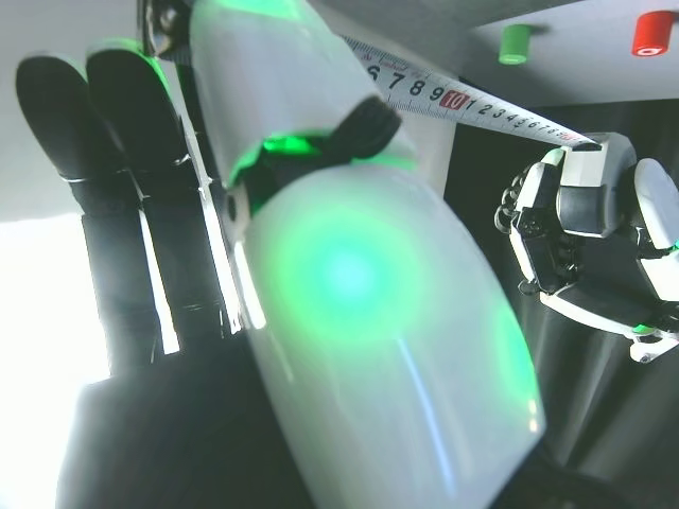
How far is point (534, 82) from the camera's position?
49.1cm

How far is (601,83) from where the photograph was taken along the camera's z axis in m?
0.465

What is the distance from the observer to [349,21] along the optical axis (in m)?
0.353

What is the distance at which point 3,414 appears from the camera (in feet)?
0.948

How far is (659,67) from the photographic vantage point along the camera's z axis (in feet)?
1.263

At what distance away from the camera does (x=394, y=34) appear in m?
0.383

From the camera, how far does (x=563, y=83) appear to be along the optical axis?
0.484 m

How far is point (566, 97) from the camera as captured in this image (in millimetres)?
541

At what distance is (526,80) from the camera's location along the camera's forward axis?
488mm
